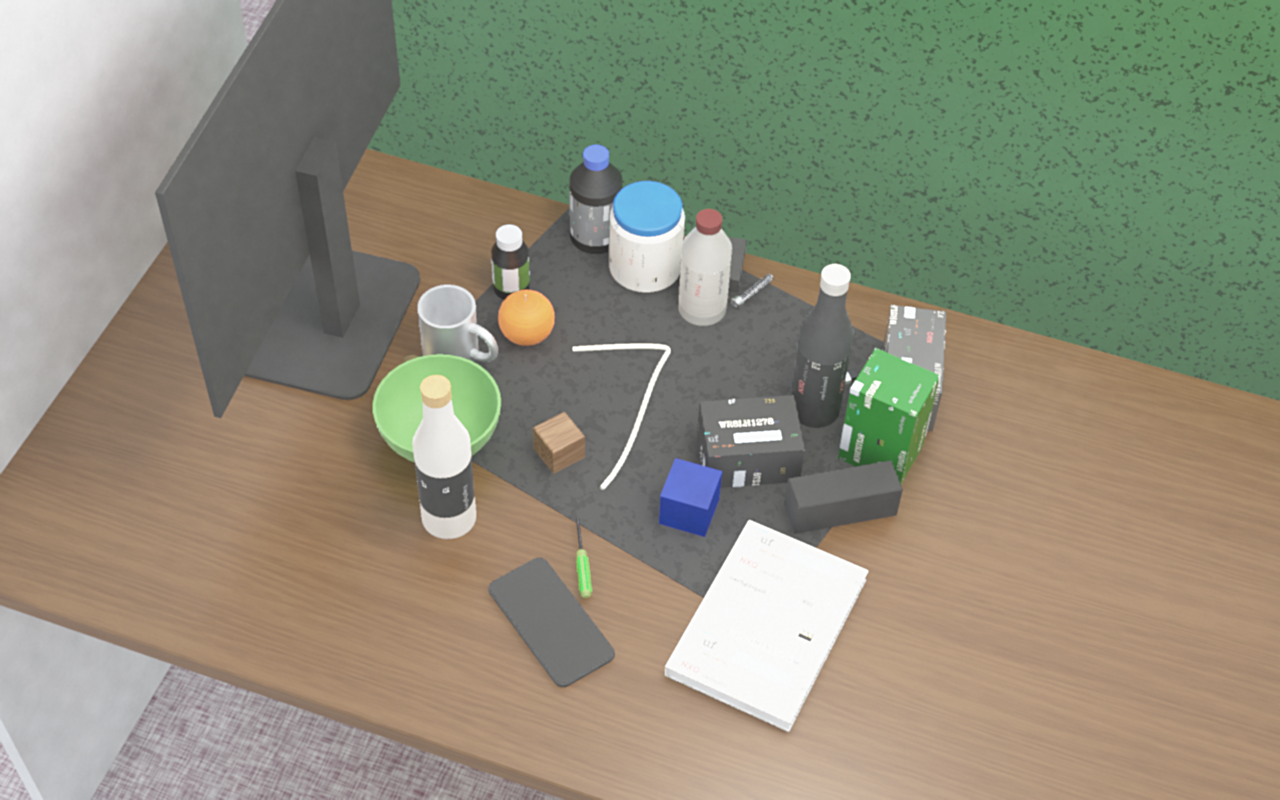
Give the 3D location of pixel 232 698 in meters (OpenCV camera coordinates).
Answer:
(-0.588, 0.431, 2.611)

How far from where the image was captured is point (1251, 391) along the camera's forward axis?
251.7 cm

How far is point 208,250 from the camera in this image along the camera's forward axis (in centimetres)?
177.3

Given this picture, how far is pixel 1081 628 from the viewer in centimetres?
194.1

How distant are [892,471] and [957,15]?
598 mm

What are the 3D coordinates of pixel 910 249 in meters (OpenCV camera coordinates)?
(0.380, -0.211, 2.538)

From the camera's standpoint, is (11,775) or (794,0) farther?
(11,775)

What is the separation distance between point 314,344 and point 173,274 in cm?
22.1

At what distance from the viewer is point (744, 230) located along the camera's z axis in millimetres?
2625

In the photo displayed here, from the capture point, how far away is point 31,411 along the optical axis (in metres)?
2.059

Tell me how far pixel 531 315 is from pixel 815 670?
547mm

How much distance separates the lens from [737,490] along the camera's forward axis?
80.36 inches

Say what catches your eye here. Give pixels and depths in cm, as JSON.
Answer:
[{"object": "bottle", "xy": [593, 200], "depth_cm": 218.5}, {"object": "monitor", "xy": [288, 207], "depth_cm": 195.6}]

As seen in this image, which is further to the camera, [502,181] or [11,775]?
[502,181]

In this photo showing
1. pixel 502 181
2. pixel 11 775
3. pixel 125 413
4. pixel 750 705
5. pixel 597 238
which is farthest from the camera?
pixel 502 181

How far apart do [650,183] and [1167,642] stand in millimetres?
798

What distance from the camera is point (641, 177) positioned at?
2616mm

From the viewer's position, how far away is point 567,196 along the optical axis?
2702mm
